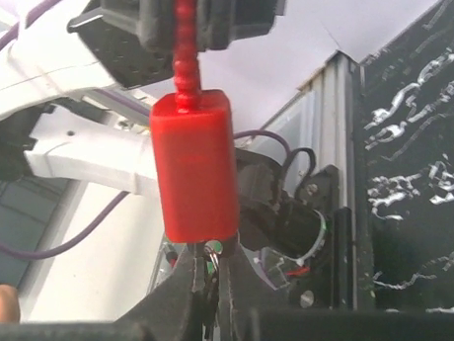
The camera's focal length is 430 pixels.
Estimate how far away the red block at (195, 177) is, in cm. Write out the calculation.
Physical span ≈ 3.0 cm
Endpoints: (189, 111), (201, 241)
Span in pixels = sqrt((201 - 189)^2 + (241 - 111)^2) = 131 px
Distance from the camera = focal length * physical span / span in pixels = 430 * 3.0 / 131 = 9.8 cm
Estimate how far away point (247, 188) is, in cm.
43.1
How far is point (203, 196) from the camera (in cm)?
9.7
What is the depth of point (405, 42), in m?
0.53
